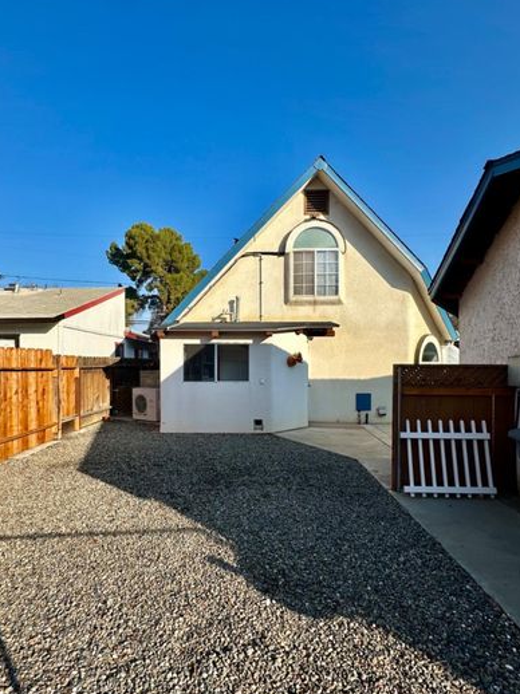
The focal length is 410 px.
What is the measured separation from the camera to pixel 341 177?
44.6ft

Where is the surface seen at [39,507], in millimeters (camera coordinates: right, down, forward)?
(-2971, 2155, 5335)

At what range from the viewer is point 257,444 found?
9811 mm

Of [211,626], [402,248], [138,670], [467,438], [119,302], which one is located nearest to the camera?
[138,670]

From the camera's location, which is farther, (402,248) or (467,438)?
(402,248)

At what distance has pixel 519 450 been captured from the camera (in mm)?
4064

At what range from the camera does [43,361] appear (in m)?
9.90

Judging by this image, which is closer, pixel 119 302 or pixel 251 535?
pixel 251 535

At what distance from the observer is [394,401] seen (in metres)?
6.52

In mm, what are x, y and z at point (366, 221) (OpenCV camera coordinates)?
(3451, -4064, 13687)

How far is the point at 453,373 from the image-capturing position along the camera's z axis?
251 inches

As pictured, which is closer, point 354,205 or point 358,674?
point 358,674

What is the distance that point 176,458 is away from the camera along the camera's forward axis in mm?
8257

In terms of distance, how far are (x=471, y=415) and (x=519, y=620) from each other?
382 centimetres

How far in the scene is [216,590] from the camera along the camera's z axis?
3.28 m

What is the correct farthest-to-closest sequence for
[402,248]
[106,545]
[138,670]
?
[402,248] > [106,545] > [138,670]

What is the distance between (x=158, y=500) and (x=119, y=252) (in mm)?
27801

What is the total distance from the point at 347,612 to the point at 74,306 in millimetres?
14665

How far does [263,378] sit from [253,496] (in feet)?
18.2

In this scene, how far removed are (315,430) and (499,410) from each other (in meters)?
6.39

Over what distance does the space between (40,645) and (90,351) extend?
1530cm

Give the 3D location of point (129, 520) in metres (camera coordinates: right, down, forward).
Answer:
(-1.60, 2.12, 4.86)

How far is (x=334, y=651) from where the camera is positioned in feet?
8.43
